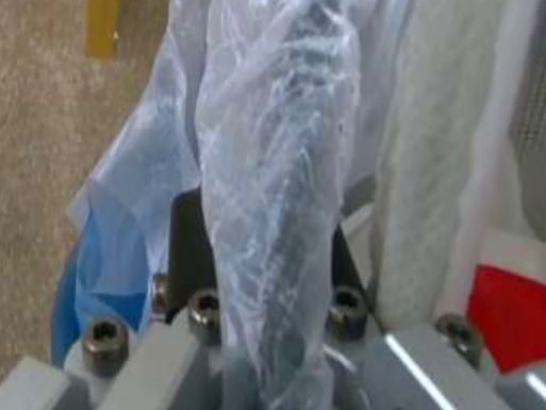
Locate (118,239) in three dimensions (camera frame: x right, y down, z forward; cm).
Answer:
(-4.8, 0.8, 15.6)

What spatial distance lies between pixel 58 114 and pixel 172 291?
1.179ft

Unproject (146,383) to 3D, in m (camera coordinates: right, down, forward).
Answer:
(-0.020, 0.021, 0.082)

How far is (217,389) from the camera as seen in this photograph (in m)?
0.10

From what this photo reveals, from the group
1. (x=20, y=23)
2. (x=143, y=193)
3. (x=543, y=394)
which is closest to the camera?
(x=543, y=394)

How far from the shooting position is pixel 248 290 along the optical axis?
0.10 meters

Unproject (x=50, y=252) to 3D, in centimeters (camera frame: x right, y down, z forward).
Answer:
(-17.3, 2.8, 38.6)

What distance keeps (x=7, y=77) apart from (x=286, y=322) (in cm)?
40.2

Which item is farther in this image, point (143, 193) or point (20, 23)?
point (20, 23)

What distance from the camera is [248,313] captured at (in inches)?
3.92

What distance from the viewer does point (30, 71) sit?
1.395ft

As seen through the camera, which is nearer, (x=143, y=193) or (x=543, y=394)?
(x=543, y=394)

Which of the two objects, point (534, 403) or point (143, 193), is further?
point (143, 193)

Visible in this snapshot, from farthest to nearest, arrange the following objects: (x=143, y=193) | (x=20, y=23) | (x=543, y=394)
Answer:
(x=20, y=23) > (x=143, y=193) > (x=543, y=394)

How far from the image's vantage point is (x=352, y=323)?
0.341 ft

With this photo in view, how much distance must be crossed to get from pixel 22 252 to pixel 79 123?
98mm

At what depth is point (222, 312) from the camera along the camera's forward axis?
101mm

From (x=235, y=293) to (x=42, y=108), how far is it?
0.38 meters

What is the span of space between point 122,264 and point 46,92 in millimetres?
320

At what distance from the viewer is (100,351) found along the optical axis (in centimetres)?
9.1

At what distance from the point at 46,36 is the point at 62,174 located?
10.4 cm

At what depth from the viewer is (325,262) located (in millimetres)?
104

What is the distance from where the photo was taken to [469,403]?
0.269 feet
